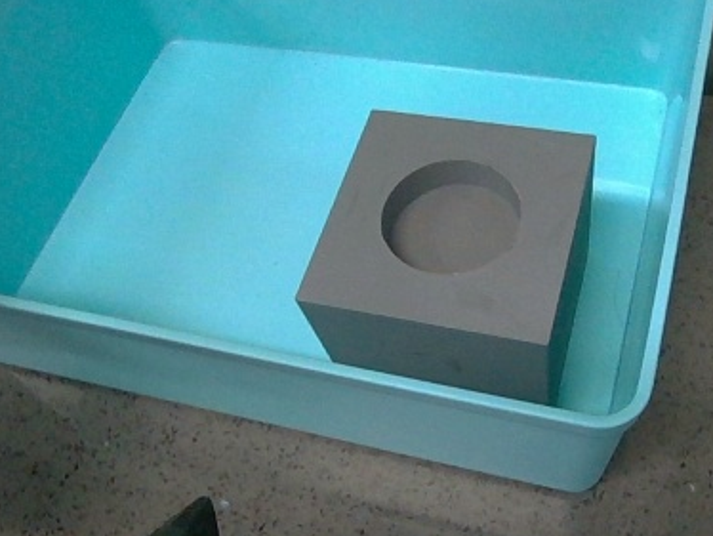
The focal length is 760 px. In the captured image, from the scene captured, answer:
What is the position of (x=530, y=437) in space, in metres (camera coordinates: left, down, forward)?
(-0.055, 0.054, 0.232)

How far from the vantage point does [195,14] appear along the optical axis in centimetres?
46.7

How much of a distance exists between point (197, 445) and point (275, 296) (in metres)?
0.078

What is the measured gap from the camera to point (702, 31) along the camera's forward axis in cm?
27.1

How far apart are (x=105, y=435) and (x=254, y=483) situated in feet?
0.252

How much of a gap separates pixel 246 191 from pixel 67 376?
0.416ft

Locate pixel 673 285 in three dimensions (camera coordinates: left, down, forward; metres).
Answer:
(-0.143, 0.007, 0.329)

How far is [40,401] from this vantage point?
370 millimetres

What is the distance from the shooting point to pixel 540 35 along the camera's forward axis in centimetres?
38.9

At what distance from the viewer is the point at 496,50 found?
40.7 centimetres

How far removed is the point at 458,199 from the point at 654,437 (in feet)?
0.412

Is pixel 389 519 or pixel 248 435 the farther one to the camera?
pixel 248 435

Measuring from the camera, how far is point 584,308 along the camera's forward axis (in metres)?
0.332

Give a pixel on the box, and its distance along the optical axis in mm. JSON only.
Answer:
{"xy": [92, 321], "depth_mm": 260}

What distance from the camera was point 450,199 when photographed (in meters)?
0.292

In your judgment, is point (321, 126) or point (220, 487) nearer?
point (220, 487)

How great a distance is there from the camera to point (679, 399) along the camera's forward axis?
299 millimetres

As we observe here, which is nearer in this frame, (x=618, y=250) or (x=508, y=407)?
(x=508, y=407)
